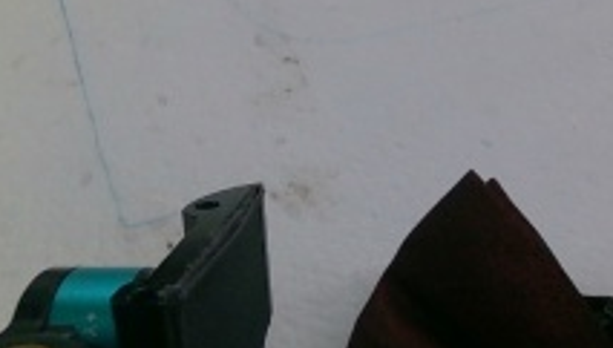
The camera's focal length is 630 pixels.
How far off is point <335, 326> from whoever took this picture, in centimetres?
14.1 centimetres
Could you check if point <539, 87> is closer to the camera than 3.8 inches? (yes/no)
no
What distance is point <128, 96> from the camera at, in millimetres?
194 millimetres
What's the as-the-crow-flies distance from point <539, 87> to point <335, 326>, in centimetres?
10.8 centimetres
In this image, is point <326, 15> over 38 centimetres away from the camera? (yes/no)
no
